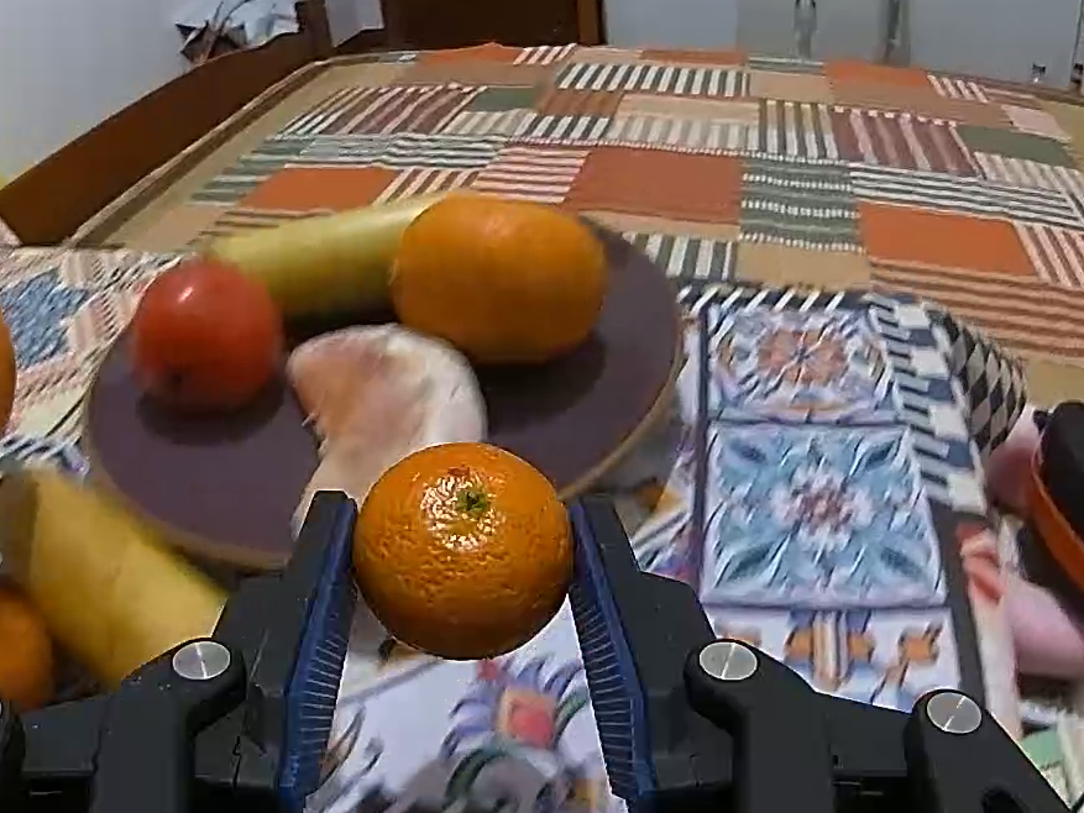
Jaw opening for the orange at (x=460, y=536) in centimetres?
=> 3.1
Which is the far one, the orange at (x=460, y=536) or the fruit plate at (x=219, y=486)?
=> fruit plate
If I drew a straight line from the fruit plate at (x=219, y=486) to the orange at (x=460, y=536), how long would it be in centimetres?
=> 12.8
